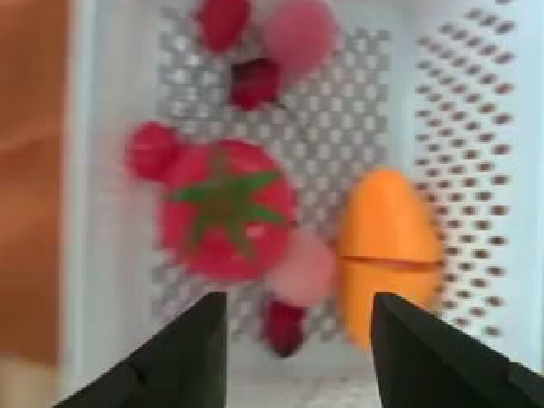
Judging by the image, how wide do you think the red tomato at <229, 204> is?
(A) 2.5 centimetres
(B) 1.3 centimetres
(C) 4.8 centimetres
C
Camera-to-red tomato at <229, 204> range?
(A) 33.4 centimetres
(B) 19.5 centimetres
B
